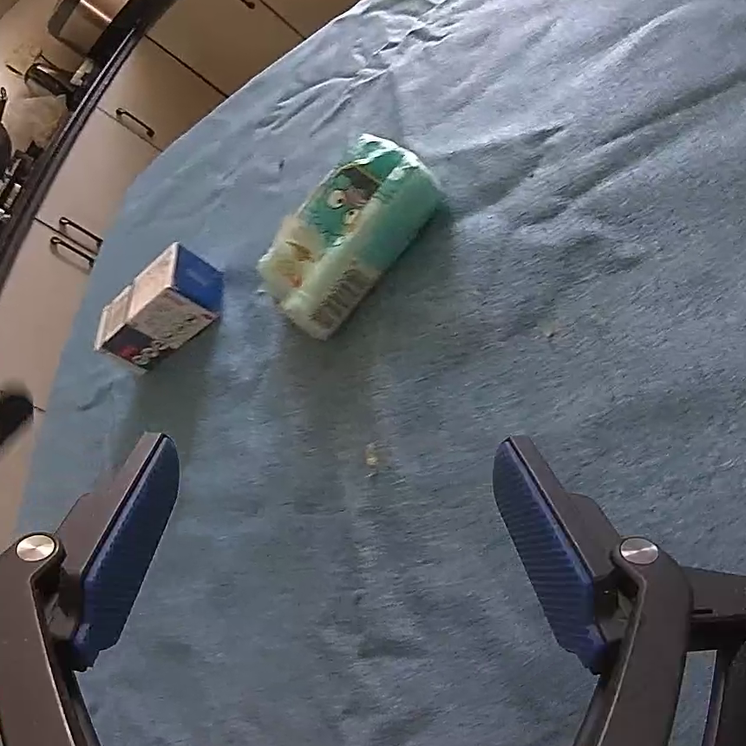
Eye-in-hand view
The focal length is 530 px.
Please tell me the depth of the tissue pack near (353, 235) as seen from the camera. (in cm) 19.5 cm
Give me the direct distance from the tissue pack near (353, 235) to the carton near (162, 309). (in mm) 124 mm
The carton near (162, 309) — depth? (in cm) 26.7 cm
